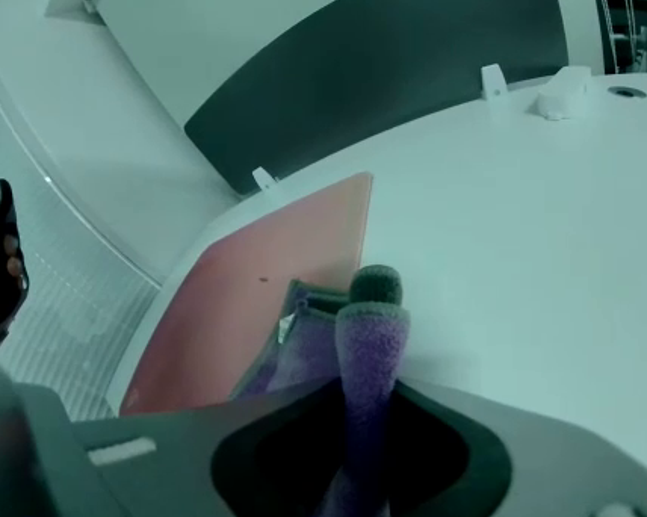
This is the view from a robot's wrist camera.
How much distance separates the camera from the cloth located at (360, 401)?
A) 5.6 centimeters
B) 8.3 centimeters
B) 8.3 centimeters
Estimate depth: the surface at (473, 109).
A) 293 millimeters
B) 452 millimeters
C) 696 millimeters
A) 293 millimeters
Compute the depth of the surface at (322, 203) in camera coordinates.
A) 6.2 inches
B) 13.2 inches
B) 13.2 inches
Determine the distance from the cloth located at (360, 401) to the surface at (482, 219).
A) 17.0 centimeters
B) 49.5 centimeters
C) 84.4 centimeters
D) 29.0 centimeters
A) 17.0 centimeters
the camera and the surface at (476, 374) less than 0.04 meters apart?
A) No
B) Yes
A) No
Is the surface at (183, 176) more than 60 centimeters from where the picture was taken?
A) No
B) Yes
B) Yes
